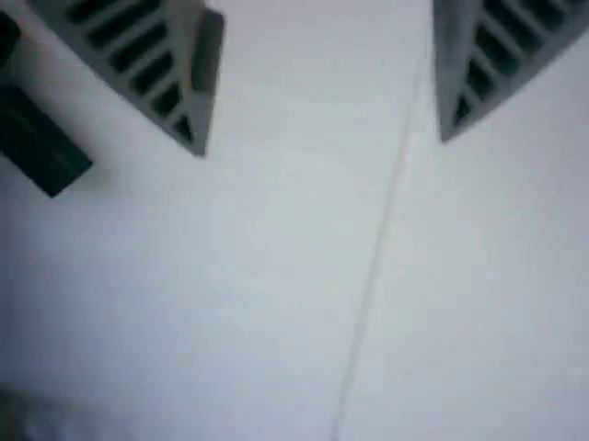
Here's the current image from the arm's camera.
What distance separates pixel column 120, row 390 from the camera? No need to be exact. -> 232 mm
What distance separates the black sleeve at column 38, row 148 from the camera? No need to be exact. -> 243 mm
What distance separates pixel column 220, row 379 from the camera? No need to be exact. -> 240 mm
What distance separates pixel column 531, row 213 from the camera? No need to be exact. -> 307 mm
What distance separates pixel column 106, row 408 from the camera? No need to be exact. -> 228 mm
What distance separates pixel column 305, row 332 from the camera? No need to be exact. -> 257 mm
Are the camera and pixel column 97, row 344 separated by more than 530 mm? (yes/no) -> No
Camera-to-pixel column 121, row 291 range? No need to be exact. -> 252 mm
